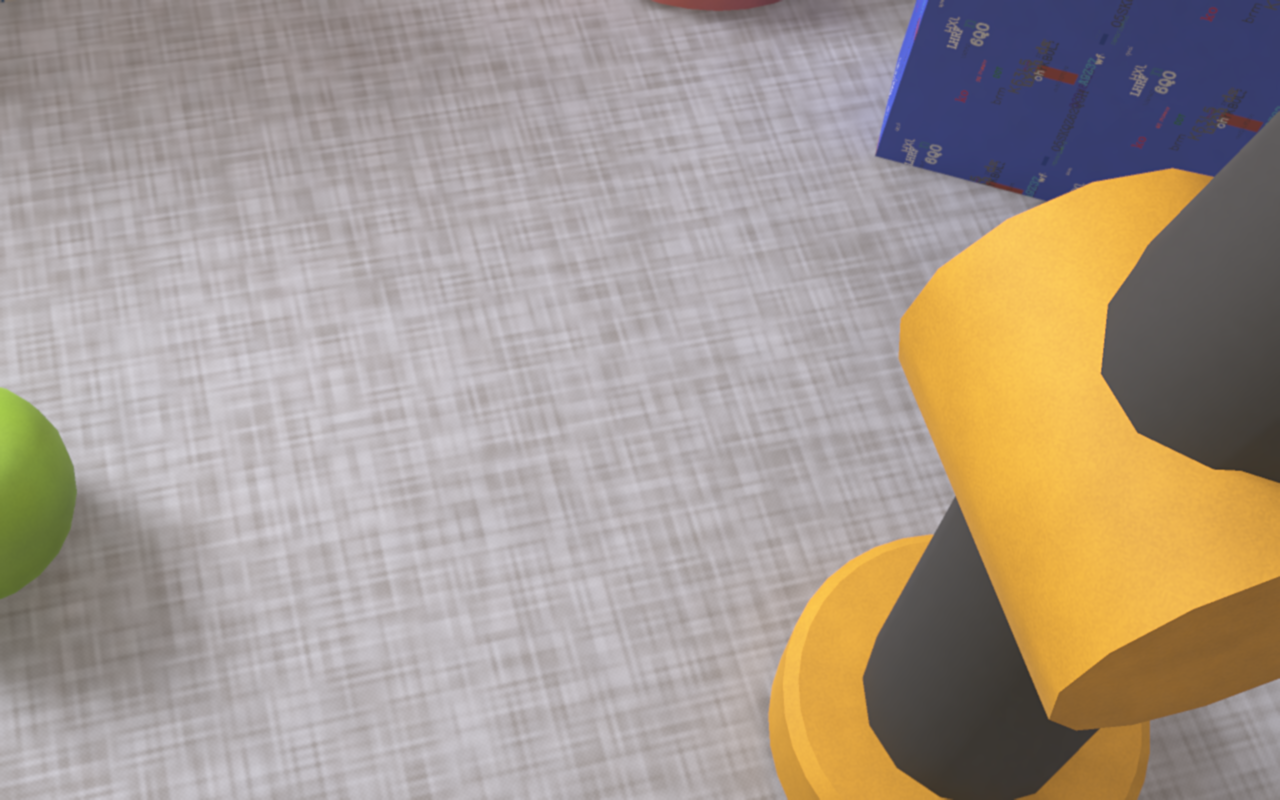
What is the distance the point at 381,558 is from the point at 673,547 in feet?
0.31

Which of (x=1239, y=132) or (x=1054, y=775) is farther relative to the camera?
(x=1239, y=132)

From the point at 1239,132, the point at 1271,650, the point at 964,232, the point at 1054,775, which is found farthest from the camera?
the point at 964,232

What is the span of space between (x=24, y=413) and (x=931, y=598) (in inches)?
10.66

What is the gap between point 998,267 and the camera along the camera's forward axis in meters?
0.36

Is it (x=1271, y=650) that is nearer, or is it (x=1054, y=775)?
(x=1271, y=650)

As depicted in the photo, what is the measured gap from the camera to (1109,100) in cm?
59.1

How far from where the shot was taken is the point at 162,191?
60.7 centimetres

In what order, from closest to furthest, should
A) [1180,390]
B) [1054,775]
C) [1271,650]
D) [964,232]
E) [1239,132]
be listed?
1. [1180,390]
2. [1271,650]
3. [1054,775]
4. [1239,132]
5. [964,232]

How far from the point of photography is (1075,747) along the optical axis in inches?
17.67

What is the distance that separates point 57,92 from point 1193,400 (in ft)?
1.51

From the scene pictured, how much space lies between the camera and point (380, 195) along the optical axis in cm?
61.5

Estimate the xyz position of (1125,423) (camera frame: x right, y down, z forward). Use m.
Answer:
(0.096, 0.005, 0.331)

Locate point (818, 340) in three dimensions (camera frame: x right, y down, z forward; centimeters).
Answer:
(6.4, -2.1, 60.1)

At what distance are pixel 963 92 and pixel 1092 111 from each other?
4.6cm

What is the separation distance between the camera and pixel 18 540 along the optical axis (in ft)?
1.59

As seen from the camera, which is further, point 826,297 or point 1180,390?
point 826,297

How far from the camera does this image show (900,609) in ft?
1.50

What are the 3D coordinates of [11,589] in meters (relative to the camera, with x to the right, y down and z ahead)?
(-0.187, 0.056, 0.498)

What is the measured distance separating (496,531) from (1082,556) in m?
0.26

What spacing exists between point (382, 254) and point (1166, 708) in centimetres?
33.2

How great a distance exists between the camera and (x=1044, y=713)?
41.9 centimetres

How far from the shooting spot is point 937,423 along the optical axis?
0.38 m
